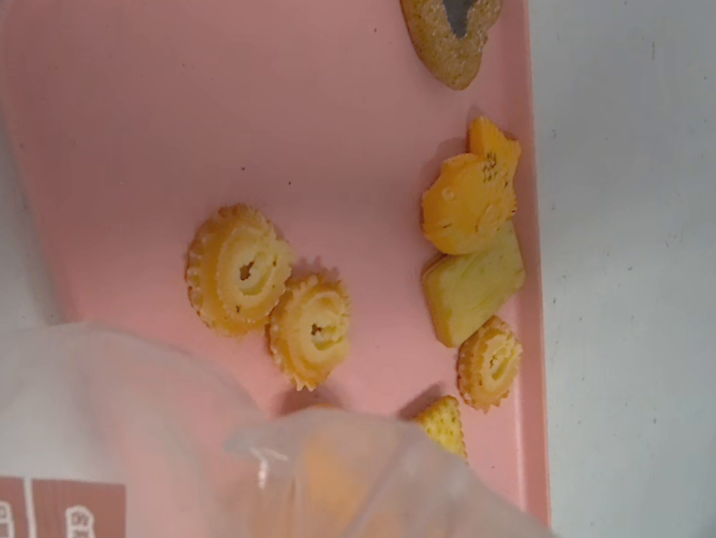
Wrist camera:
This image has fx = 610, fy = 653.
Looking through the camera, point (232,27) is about 218 mm away.
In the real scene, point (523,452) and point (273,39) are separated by 248 mm, point to point.
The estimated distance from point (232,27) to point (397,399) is 163 mm.
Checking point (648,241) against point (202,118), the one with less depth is point (202,118).
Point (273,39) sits 231 mm from the camera.
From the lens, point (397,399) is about 288 mm away.
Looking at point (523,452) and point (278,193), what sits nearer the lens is point (278,193).
